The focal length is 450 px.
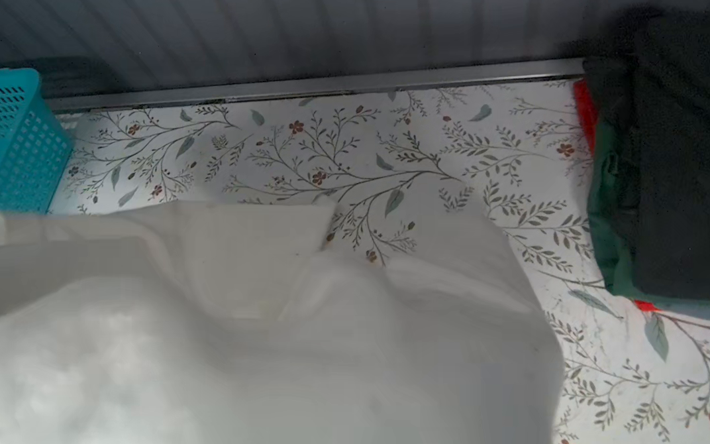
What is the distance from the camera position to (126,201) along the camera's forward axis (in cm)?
54.9

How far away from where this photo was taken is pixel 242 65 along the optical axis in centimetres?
57.5

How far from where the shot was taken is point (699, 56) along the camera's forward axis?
1.125ft

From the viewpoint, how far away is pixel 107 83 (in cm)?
64.2

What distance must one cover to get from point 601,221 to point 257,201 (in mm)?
343

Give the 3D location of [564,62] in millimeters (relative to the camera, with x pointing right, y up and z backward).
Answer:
(239, 172, -493)

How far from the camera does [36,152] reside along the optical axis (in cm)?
53.3

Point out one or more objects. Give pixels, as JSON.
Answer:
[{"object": "shirt", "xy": [220, 388]}]

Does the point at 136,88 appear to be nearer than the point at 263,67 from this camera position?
No

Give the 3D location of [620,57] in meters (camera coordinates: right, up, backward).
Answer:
(0.236, 0.138, -0.383)

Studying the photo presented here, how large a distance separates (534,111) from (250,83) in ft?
1.228

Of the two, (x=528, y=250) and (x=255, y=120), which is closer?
(x=528, y=250)

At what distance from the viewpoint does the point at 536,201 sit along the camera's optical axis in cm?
43.4

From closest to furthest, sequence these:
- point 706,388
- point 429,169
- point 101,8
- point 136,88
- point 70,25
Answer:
point 706,388 < point 429,169 < point 101,8 < point 70,25 < point 136,88

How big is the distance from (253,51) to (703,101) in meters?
0.466

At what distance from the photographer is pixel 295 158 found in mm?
516

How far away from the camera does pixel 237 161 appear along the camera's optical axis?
1.747 ft

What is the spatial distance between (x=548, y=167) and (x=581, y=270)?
3.88 inches
